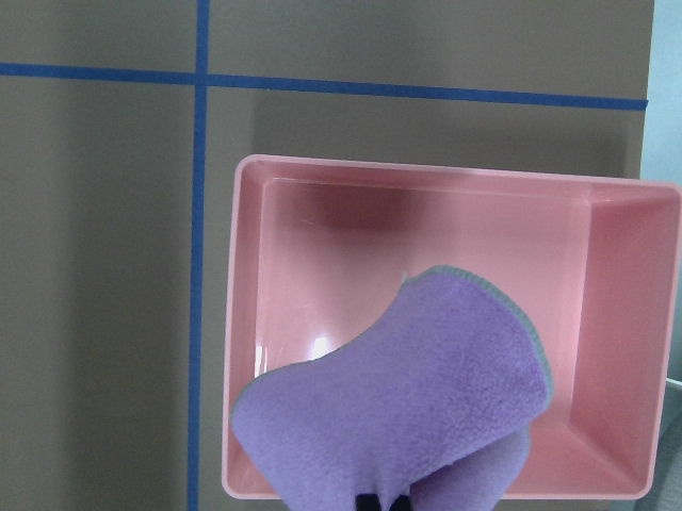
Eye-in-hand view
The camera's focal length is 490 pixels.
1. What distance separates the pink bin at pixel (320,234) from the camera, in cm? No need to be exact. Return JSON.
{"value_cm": 44}
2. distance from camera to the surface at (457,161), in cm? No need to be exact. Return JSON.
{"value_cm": 44}
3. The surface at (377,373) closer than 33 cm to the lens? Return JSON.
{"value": true}
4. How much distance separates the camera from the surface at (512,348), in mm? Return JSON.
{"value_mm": 194}
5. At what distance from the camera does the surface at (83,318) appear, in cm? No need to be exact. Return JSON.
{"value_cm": 43}
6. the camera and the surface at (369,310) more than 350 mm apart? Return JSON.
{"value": true}
